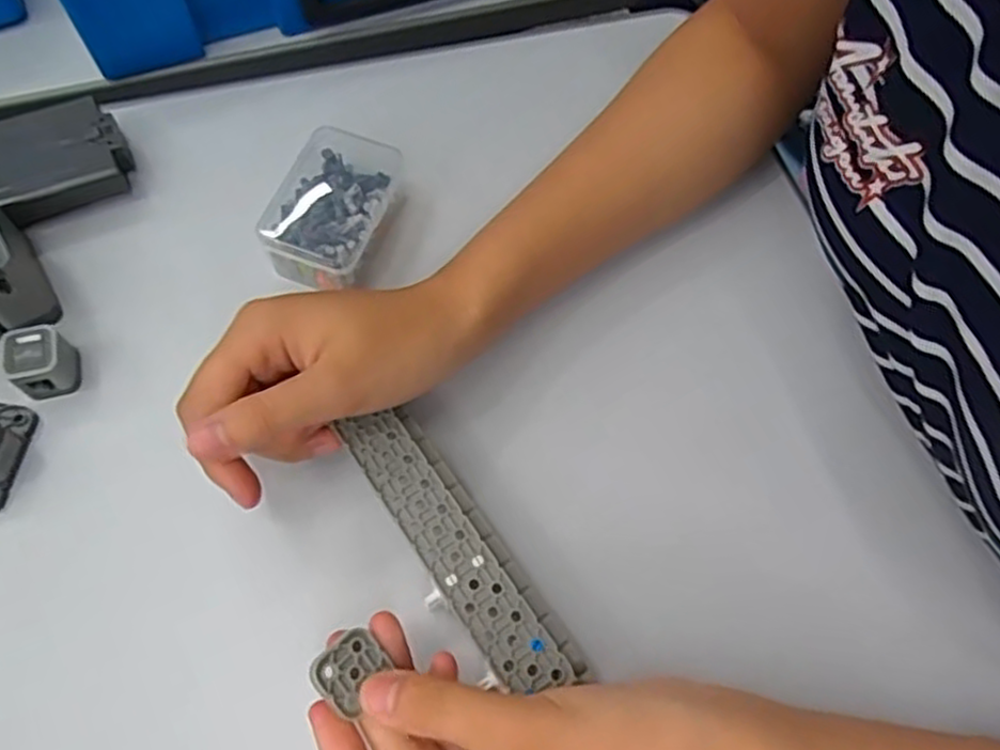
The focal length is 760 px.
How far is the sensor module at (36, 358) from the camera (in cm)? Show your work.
Endpoints: (1, 363), (81, 363)
Actual size: about 3.6 cm
Apparent size = 81 - 1 = 80 px
Depth = focal length * actual size / apparent size = 760 * 3.6 / 80 = 34.2 cm
